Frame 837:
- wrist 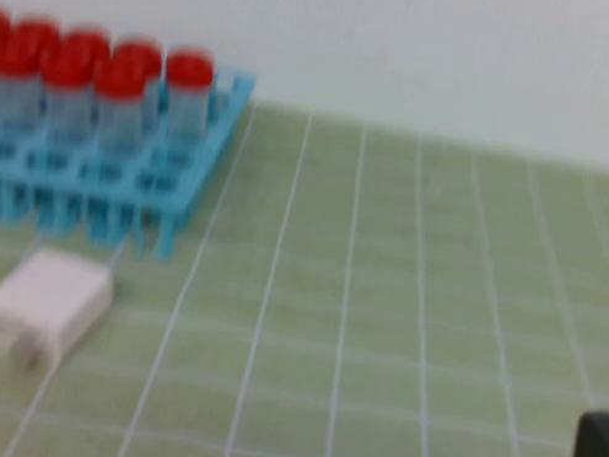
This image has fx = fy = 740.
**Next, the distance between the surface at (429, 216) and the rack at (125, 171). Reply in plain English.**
They're about 220 millimetres apart.

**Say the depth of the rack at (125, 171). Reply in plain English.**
I'd estimate 446 millimetres.

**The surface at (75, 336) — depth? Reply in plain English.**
It's about 382 millimetres away.

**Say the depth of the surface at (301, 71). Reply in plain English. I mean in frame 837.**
I'd say 627 millimetres.

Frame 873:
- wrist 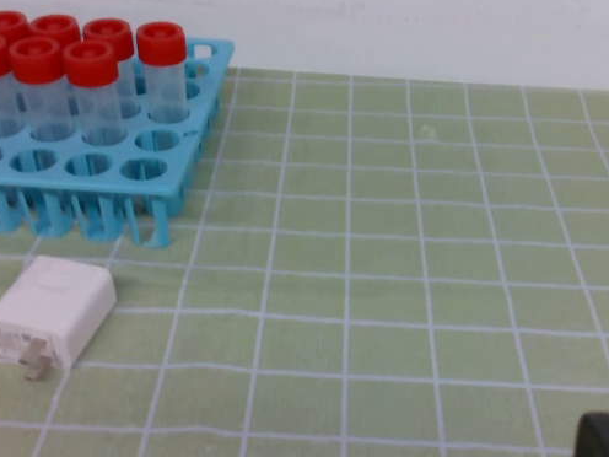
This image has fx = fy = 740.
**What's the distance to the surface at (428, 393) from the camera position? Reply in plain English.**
I'd estimate 377 millimetres.

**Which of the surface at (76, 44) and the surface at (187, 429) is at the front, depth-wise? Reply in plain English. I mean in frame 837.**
The surface at (187, 429) is closer to the camera.

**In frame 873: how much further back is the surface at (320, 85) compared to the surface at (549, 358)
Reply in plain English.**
Close to 222 millimetres.

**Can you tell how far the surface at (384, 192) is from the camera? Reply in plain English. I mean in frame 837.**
558 millimetres from the camera.

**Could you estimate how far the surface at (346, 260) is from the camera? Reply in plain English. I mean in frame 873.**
The surface at (346, 260) sits about 454 millimetres away.

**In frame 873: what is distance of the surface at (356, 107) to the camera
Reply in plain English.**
It's roughly 595 millimetres from the lens.

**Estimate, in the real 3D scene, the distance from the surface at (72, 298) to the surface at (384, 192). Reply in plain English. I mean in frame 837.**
I get 259 millimetres.

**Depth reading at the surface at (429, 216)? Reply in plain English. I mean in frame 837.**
I'd say 539 millimetres.

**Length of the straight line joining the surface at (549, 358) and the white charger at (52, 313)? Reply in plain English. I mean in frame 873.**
My estimate is 261 millimetres.

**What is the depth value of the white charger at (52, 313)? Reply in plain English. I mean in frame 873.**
It's roughly 374 millimetres from the lens.

